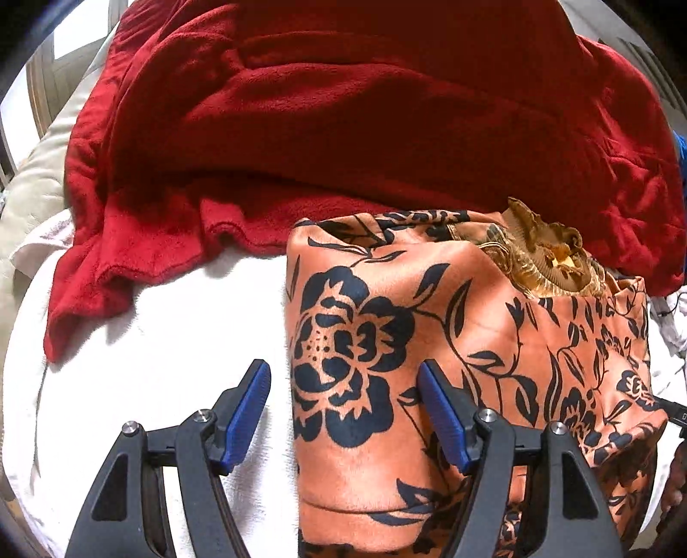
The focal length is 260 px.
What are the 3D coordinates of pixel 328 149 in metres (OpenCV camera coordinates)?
(-0.011, -0.114, 0.185)

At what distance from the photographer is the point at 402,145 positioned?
0.608ft

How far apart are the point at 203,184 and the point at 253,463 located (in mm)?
207

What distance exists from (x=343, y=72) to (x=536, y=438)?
23.3 cm

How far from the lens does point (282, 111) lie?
15.8 centimetres

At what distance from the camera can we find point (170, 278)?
156mm

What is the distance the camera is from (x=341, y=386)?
10.3cm

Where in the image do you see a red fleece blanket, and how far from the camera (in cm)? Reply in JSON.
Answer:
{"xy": [343, 107], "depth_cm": 16.3}

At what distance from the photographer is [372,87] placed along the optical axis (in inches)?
5.95

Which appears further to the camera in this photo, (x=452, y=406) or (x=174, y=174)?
(x=174, y=174)

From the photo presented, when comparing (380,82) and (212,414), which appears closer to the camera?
(212,414)

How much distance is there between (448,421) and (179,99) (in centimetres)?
26.5

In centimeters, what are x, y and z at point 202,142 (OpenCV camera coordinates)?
(-11.4, -12.4, 16.6)

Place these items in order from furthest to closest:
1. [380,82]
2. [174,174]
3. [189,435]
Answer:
[174,174]
[380,82]
[189,435]

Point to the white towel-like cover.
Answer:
(163, 343)

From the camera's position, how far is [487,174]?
19.6 centimetres

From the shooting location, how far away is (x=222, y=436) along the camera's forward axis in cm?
6.6

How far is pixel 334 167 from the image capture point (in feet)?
0.64
